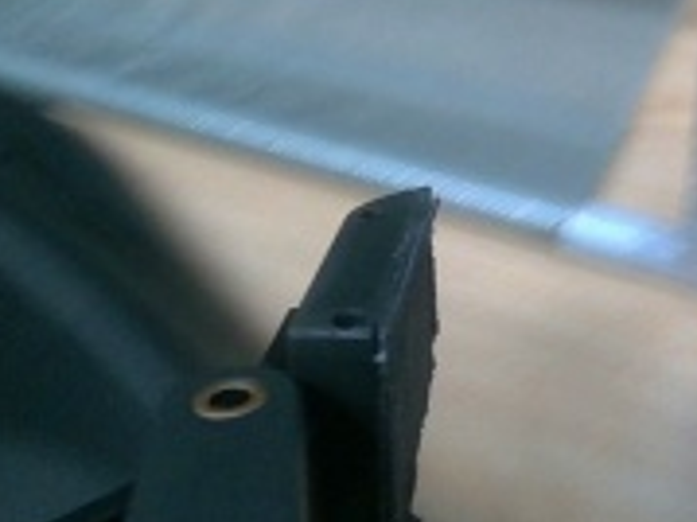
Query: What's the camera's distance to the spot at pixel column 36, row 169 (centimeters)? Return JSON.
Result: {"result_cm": 21.7}
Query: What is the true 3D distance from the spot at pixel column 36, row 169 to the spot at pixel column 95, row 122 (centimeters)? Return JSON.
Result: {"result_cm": 2.9}
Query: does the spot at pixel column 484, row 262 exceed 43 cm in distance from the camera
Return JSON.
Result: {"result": false}
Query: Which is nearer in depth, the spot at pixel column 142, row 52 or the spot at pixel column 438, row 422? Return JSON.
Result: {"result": "spot at pixel column 438, row 422"}
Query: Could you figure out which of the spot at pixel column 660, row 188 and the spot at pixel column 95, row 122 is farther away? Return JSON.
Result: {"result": "spot at pixel column 95, row 122"}
